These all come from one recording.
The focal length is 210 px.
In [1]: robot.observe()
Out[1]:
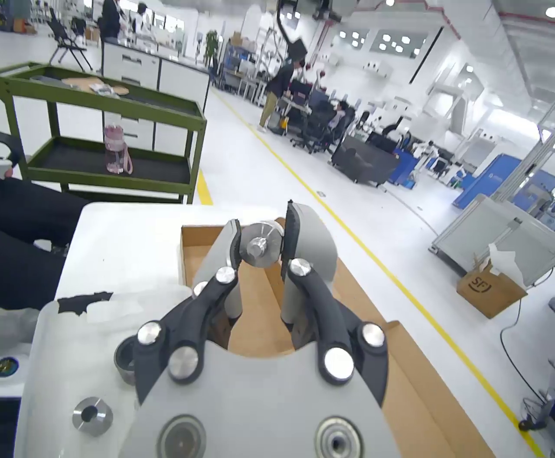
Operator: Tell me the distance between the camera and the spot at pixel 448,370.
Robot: 1.12 m.
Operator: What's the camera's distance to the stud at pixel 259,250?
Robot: 0.11 m.
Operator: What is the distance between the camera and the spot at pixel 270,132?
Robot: 4.03 m.
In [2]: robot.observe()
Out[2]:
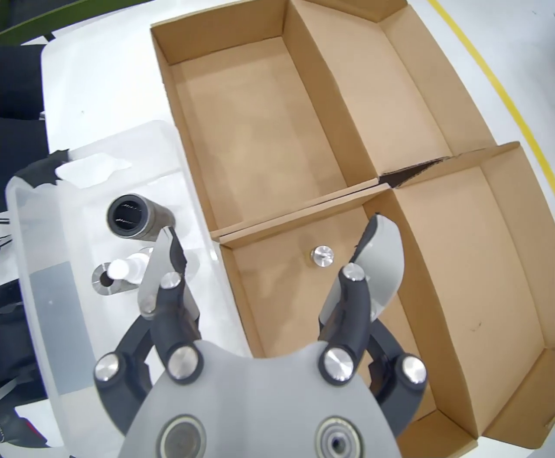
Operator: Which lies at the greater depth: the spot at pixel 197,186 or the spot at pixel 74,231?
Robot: The spot at pixel 74,231.
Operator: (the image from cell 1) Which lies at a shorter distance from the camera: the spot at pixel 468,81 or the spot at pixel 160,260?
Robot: The spot at pixel 160,260.
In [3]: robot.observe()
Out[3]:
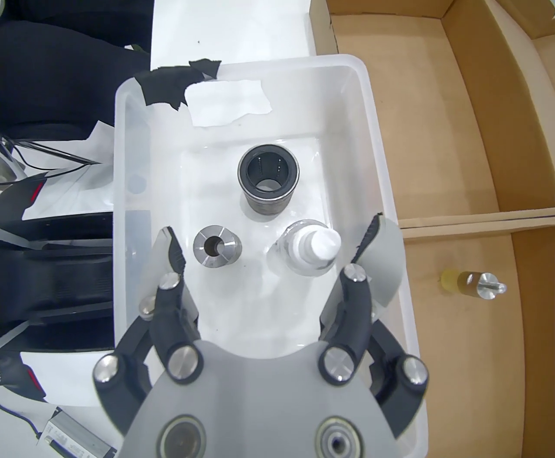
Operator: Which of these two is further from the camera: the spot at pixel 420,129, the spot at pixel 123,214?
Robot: The spot at pixel 420,129.
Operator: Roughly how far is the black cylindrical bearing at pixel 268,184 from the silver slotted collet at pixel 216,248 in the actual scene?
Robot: 0.10 m.
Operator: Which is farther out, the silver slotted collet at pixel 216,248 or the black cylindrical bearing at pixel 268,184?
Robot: The black cylindrical bearing.
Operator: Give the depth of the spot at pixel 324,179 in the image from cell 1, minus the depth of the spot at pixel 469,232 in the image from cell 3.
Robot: 2.77 m.
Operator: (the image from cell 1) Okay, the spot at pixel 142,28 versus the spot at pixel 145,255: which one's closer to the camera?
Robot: The spot at pixel 145,255.
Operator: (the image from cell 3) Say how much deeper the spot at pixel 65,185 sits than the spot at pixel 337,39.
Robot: 0.20 m.
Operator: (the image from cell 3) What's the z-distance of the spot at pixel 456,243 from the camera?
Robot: 0.23 m.
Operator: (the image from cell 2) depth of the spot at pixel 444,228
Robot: 0.25 m.
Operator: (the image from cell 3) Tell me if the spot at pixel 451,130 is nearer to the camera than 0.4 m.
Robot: Yes.
